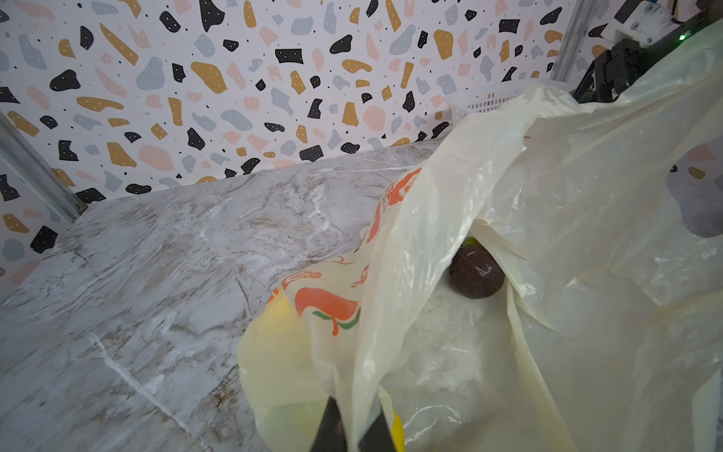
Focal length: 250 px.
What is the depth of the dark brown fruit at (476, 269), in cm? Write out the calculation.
Physical size ≈ 5.6 cm
Endpoints: (455, 291), (491, 255)
Apparent size = √((491 − 455)² + (291 − 255)²) = 51 px
Depth = focal length × physical size ÷ apparent size = 250 × 5.6 ÷ 51 = 27.5 cm
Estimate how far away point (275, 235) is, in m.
0.42
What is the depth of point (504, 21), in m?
0.57
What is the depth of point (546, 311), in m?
0.26
